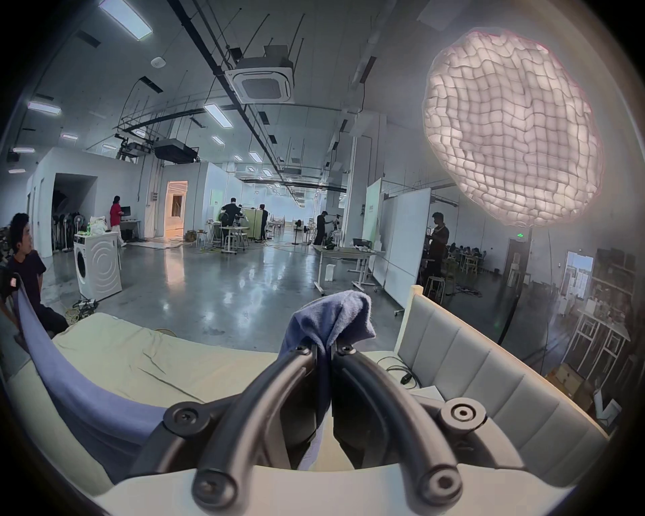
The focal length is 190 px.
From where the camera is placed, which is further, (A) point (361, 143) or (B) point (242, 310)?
(A) point (361, 143)

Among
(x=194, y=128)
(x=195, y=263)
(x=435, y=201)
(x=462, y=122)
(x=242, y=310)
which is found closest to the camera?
(x=462, y=122)

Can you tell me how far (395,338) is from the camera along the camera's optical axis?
1.91 metres

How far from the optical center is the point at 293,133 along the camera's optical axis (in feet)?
19.86

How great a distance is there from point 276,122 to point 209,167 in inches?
116.76

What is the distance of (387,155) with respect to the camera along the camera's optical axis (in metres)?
5.83

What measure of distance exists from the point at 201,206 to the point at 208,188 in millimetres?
695

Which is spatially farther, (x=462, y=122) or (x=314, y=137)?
(x=314, y=137)

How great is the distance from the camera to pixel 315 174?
6.99 m

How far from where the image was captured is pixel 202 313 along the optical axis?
1.90 meters

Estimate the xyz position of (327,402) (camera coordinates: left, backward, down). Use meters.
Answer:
(-0.003, -0.082, 0.076)

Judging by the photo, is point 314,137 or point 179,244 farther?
point 314,137

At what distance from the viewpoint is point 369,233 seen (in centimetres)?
399.4

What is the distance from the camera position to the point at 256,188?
262.14 inches

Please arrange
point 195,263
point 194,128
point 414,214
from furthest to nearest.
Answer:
1. point 194,128
2. point 195,263
3. point 414,214

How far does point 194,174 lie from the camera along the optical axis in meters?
5.63

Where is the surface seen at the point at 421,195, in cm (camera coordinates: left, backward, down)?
(-140.4, -239.1, -88.7)

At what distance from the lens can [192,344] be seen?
30.16 inches

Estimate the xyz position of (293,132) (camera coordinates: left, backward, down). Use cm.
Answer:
(105.4, -605.6, -463.3)

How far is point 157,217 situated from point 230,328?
6.98m

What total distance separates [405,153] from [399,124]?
1086mm

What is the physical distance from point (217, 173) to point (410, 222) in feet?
22.93

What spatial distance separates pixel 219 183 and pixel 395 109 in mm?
6753
